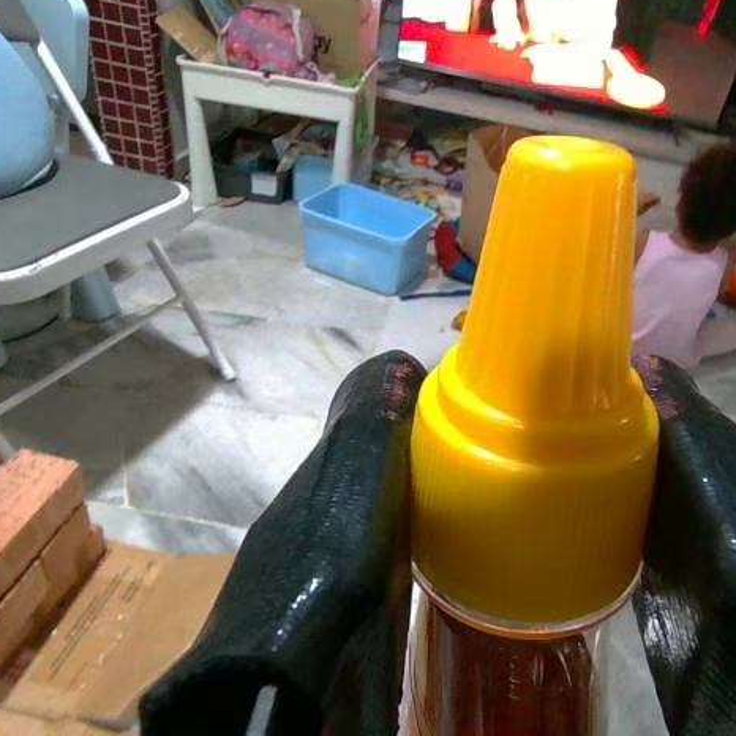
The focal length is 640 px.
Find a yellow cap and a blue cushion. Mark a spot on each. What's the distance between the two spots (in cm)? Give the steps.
Yellow cap: pixel (536, 428), depth ≈ 6.5 cm
Blue cushion: pixel (3, 111), depth ≈ 88.1 cm
Gap in the image plane ≈ 72.9 cm
Depth gap = 88.1 - 6.5 = 81.6 cm
Straight-line distance = √(gap in the image plane² + depth gap²) = √(72.9² + 81.6²) = 109.4 cm
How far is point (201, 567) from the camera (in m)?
0.865
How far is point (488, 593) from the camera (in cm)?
7.2
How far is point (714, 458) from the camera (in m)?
0.070
